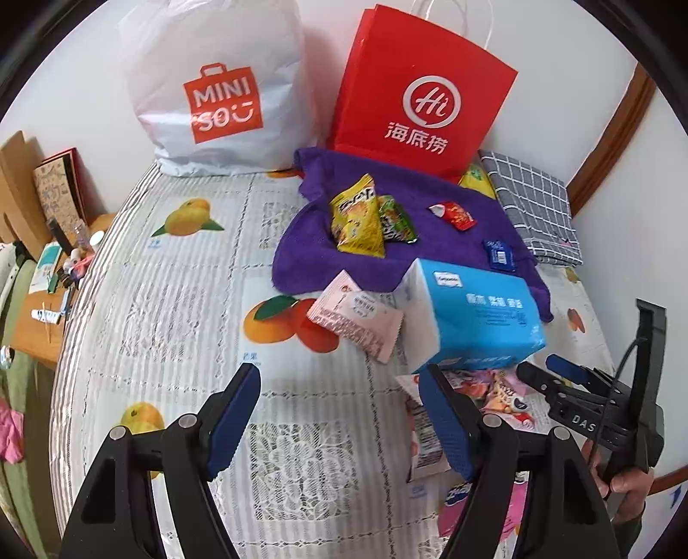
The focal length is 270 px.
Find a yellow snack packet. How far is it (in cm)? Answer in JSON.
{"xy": [357, 229], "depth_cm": 24.0}
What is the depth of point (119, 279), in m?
0.200
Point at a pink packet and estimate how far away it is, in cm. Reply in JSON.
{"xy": [345, 309], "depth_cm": 22.5}
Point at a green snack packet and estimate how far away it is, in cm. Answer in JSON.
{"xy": [397, 228], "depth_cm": 27.5}
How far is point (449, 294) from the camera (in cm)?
20.5
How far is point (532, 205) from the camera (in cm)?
43.1
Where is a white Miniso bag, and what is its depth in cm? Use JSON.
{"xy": [220, 93], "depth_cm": 21.4}
